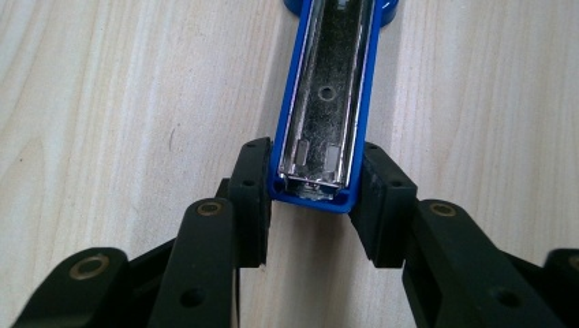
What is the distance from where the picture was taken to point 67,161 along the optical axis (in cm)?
12.5

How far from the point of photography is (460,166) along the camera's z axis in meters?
0.12

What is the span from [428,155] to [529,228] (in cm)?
4.9

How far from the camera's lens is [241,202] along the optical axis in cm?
7.6

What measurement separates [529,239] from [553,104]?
58mm

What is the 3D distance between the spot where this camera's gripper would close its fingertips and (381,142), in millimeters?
33

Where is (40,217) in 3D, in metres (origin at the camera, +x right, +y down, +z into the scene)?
(-0.104, 0.022, 0.122)

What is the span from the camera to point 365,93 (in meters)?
0.09

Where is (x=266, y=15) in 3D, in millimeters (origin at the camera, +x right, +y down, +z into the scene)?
(-10, -67, 133)

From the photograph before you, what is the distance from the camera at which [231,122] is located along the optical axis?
0.415ft

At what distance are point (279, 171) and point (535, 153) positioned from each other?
11.0 cm

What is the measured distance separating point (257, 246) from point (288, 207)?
1.70 inches

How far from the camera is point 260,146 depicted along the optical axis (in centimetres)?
9.4

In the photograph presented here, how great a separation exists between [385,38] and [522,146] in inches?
2.87

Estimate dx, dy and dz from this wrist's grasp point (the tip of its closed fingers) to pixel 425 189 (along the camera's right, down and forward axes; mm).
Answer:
(46, 8, 9)

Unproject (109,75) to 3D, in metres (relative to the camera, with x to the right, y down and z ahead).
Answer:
(-0.080, -0.039, 0.131)

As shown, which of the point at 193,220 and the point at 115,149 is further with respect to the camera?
the point at 115,149

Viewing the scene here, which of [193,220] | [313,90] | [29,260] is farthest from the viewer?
[29,260]

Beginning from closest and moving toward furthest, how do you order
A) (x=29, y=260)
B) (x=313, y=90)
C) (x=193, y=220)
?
(x=193, y=220) < (x=313, y=90) < (x=29, y=260)

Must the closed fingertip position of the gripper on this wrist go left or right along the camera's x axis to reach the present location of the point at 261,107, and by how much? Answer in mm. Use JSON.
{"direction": "left", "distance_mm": 22}

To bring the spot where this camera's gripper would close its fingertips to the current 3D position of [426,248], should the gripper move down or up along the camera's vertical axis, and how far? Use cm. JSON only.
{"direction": "down", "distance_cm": 1.7}

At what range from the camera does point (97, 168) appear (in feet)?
0.41

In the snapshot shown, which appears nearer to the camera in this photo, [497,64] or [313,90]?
[313,90]

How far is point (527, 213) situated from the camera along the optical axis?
11.8 cm

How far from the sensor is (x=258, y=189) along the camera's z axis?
75 mm
